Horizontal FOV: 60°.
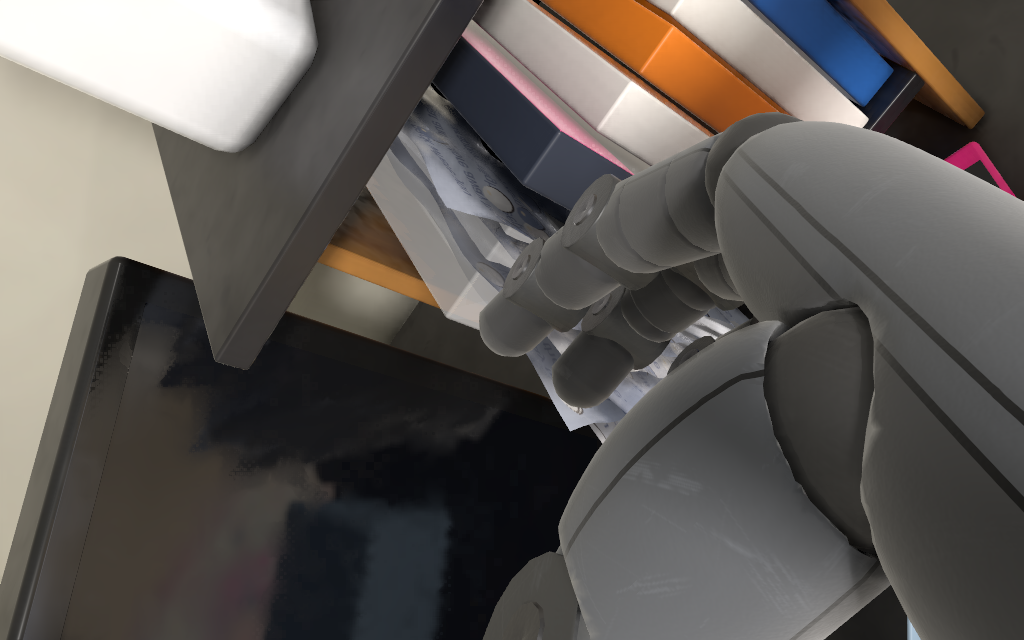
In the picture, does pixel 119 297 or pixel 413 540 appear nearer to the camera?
pixel 119 297

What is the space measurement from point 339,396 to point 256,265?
18.0 centimetres

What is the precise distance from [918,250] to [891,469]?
2.3 centimetres

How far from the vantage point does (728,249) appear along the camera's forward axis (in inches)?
4.56

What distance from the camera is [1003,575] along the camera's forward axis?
0.061 m

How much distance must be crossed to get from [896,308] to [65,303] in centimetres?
97.2

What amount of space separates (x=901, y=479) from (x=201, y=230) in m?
0.423

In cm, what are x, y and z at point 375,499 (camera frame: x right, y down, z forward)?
(-8.6, 11.3, 55.7)

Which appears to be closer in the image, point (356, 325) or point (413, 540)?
point (413, 540)

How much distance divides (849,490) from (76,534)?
0.441 m

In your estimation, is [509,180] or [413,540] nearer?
[509,180]

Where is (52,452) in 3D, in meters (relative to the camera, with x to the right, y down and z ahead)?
(-0.231, 0.067, 0.446)

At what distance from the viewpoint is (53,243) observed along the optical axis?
875 mm

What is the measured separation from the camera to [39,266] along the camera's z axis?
2.895ft

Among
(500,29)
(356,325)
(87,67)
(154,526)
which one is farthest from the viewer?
(356,325)

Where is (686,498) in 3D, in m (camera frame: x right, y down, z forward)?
(0.017, 0.017, 0.087)

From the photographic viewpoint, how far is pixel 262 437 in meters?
0.511

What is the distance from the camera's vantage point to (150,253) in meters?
0.922

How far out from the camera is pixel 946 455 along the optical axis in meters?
0.068

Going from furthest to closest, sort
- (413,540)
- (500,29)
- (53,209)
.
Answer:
(53,209), (413,540), (500,29)

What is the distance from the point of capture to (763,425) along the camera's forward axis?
3.30 inches

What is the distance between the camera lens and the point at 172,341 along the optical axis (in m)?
0.482

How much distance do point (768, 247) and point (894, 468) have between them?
0.127 ft
